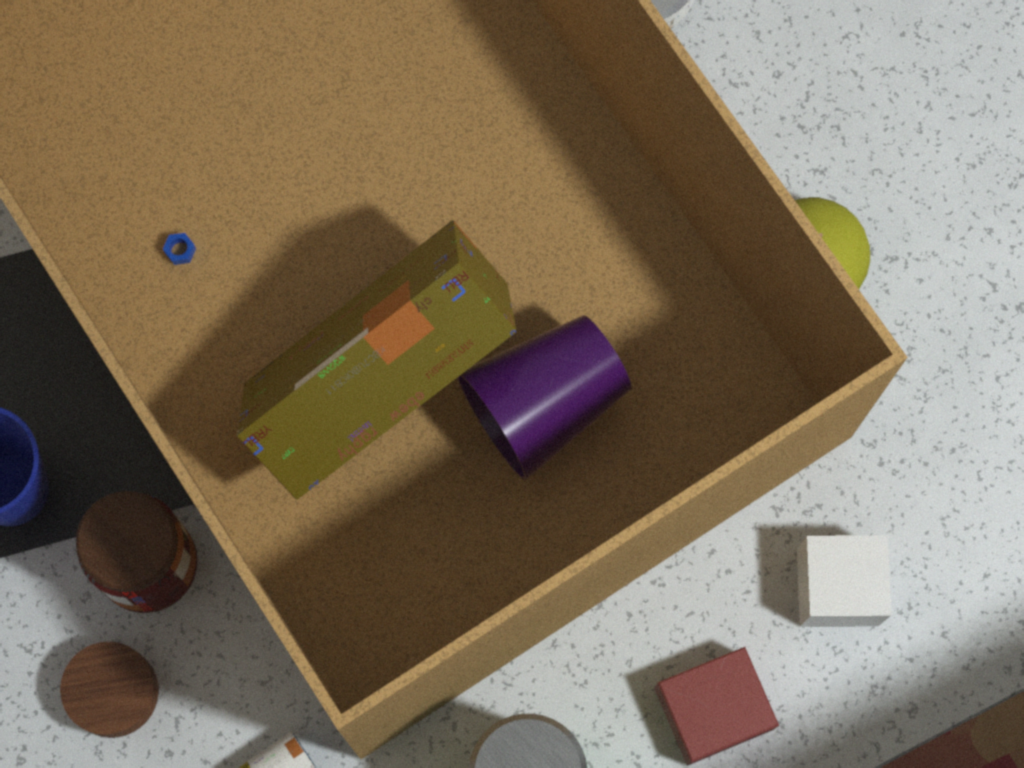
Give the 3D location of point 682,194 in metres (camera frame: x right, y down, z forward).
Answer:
(0.118, -0.131, 1.554)

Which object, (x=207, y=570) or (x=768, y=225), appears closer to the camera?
(x=768, y=225)

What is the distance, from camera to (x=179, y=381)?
5.088 feet

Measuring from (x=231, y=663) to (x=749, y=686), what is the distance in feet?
1.135

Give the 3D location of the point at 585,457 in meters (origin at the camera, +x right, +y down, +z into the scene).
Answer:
(0.050, 0.050, 1.539)

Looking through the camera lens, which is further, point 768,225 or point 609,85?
point 609,85

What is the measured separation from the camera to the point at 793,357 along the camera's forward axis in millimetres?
1538

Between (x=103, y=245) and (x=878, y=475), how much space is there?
562 millimetres

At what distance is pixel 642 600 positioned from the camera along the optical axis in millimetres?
1519

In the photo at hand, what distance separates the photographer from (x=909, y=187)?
1.591 metres

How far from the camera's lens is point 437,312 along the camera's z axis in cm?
141.4

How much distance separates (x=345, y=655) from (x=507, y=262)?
0.296m

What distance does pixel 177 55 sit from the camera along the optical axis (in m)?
1.608

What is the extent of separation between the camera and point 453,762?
1492 millimetres

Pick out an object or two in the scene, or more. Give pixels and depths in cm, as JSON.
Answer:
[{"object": "cylinder", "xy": [109, 689], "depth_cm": 147.7}, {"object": "block", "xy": [716, 706], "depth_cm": 146.5}]

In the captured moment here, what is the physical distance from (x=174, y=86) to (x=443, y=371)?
33.3 centimetres

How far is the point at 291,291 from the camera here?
156.7cm
